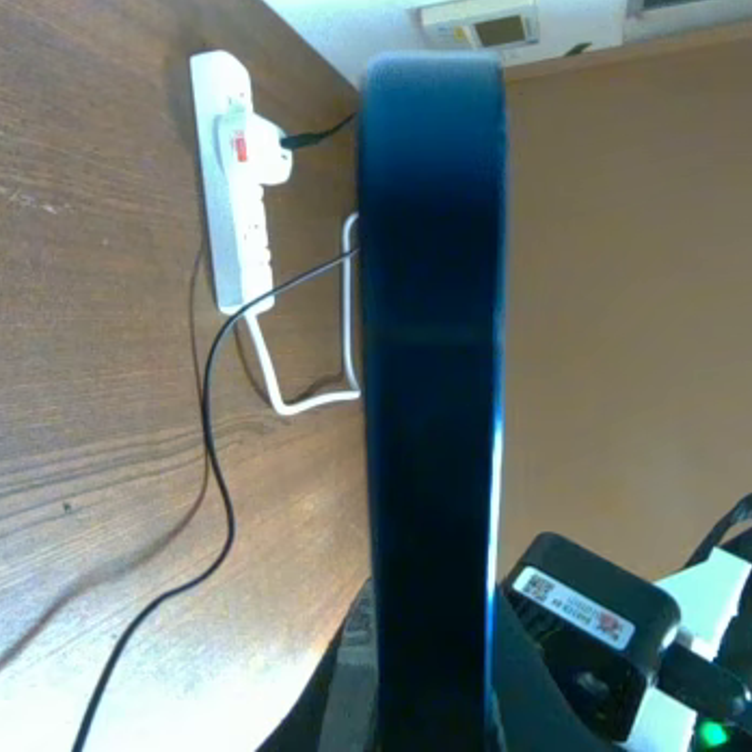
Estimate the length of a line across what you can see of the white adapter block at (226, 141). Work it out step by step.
Actual span ≈ 19.5 cm
Endpoints: (216, 53), (245, 302)
Span in pixels = √((245 − 216)² + (302 − 53)²) = 251 px
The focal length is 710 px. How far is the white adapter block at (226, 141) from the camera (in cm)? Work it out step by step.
Depth = focal length × actual span ÷ span in pixels = 710 × 19.5 ÷ 251 = 55.2 cm
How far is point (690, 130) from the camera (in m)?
0.911
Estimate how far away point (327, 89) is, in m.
0.852
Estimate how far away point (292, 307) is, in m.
0.701
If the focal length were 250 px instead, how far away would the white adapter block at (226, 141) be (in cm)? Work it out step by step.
Depth = focal length × actual span ÷ span in pixels = 250 × 19.5 ÷ 251 = 19.4 cm
